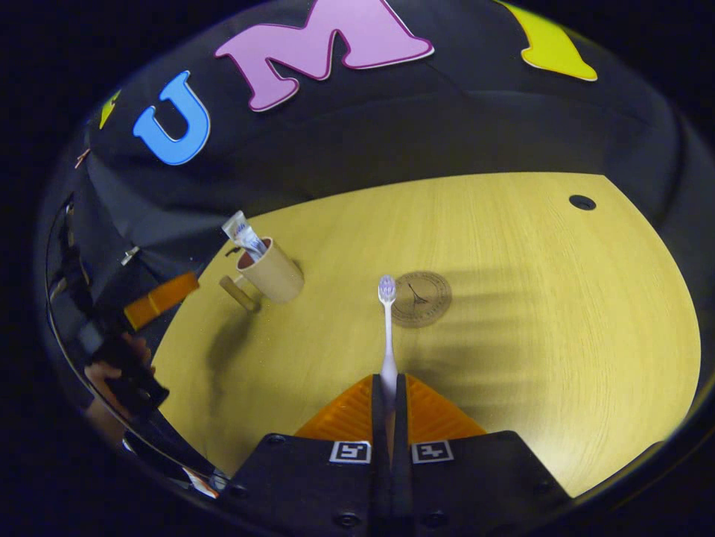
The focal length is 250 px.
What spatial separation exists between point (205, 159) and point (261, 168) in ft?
0.593

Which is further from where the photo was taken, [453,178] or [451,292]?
[453,178]

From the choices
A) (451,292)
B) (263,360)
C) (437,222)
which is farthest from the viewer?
(437,222)

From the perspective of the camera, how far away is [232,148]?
1.491ft

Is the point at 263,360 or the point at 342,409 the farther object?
the point at 263,360

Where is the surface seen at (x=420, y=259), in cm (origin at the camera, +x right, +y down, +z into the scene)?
(9.4, -1.6, 35.0)

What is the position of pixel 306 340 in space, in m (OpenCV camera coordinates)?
(-0.074, 0.115, 0.322)

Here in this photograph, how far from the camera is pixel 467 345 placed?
0.229 metres

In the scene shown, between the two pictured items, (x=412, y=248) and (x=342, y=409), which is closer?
(x=342, y=409)

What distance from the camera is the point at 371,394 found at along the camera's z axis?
114mm

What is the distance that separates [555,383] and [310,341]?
1.027 feet

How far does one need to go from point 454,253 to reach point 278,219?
0.522m

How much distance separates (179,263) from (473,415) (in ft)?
3.697

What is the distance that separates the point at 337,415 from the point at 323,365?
0.203 metres

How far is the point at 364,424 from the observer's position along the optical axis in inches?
3.32

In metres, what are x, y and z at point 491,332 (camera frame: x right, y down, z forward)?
(0.148, 0.080, 0.226)

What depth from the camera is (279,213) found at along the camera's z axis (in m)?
0.699

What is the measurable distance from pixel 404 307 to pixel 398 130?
36.8cm

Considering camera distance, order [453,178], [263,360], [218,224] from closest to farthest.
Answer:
[263,360], [453,178], [218,224]

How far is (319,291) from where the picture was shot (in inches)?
15.13

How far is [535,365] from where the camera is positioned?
0.575 ft

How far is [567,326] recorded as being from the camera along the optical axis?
0.182 meters

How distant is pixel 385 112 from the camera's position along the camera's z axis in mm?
348
